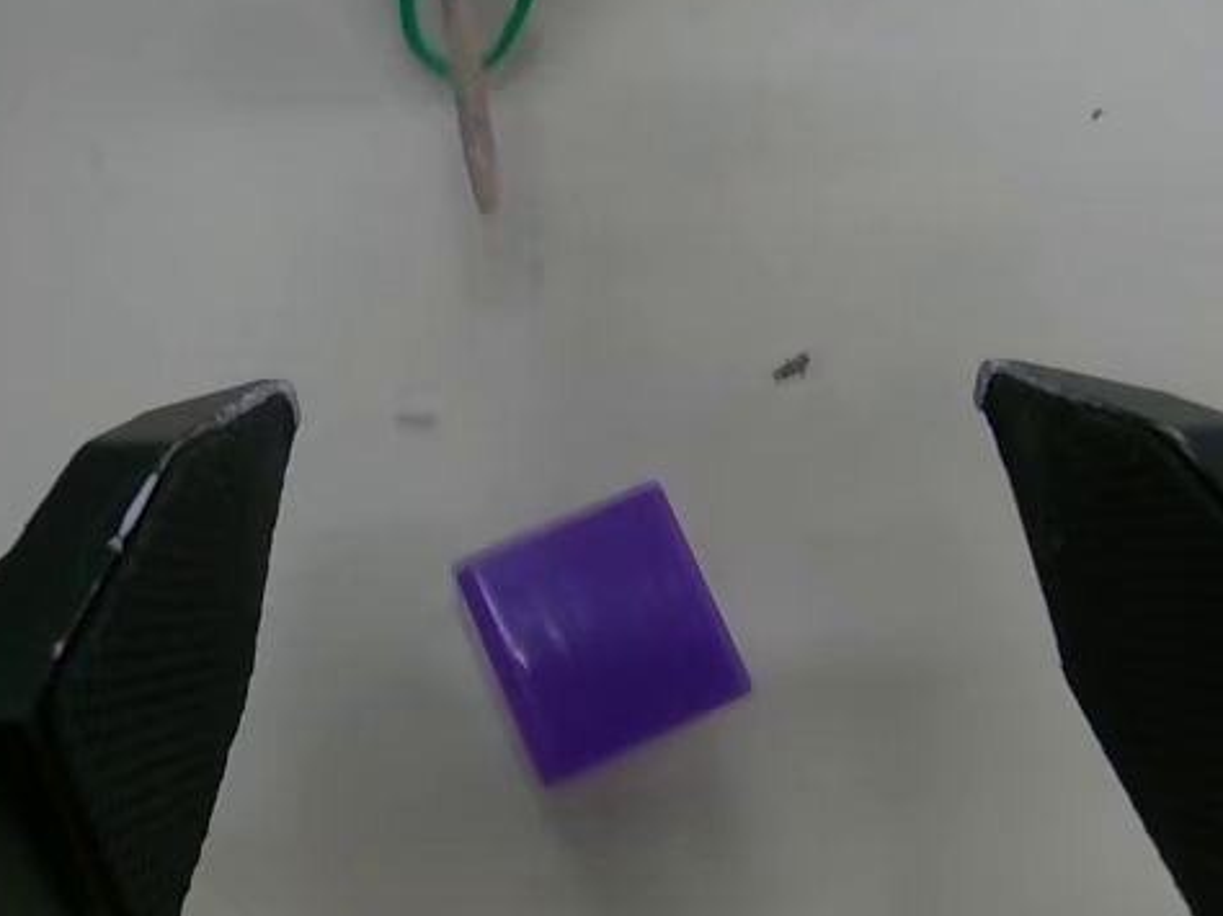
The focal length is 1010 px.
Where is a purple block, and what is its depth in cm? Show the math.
Location: (610, 648)
Opposite edges: (551, 526), (650, 739)
Span in pixels = √((650 − 551)² + (739 − 526)²) = 235 px
Physical span ≈ 2.6 cm
Depth = focal length × physical span ÷ span in pixels = 1010 × 2.6 ÷ 235 = 11.2 cm
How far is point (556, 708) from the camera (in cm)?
10.7
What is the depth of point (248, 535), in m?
0.088
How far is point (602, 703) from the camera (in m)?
0.108
